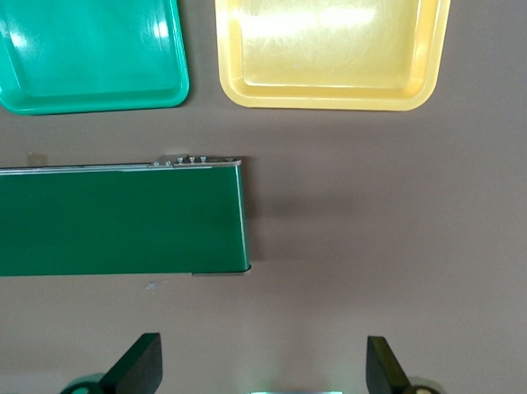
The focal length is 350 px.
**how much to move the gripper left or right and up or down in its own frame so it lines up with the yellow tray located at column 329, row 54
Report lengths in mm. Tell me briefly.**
You'd move 62mm to the right and 231mm up.

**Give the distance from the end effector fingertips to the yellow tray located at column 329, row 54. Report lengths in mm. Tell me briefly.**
That's about 383mm.

